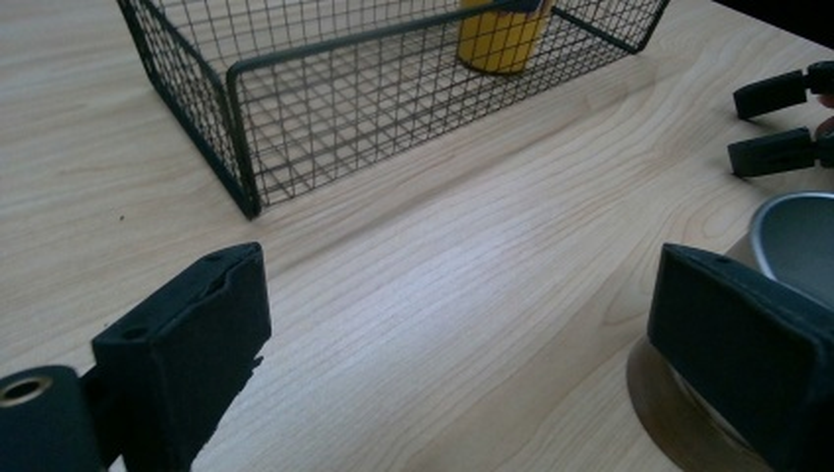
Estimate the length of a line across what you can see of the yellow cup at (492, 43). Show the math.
Physical size ~ 6.0 cm
Endpoints: (459, 51), (540, 34)
Size in pixels = sqrt((540 - 459)**2 + (51 - 34)**2) = 83 px
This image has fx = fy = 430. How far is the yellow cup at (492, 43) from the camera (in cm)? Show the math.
Distance from the camera = focal length * physical size / size in pixels = 430 * 6.0 / 83 = 31.1 cm
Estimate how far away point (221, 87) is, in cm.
15.7
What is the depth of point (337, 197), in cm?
22.9
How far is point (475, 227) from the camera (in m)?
0.227
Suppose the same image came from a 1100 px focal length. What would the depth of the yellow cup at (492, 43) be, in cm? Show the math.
Distance from the camera = focal length * physical size / size in pixels = 1100 * 6.0 / 83 = 79.5 cm
